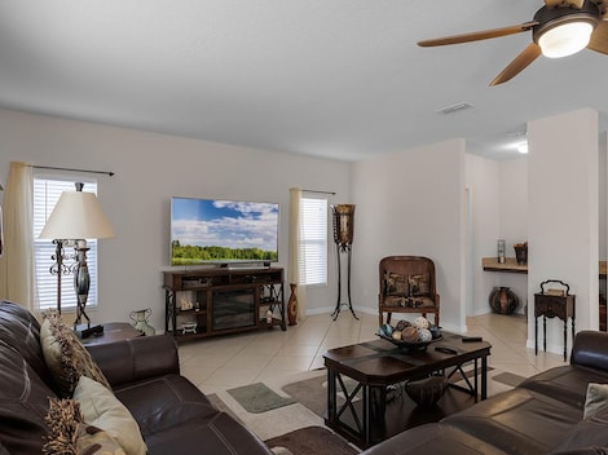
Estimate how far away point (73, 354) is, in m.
1.41
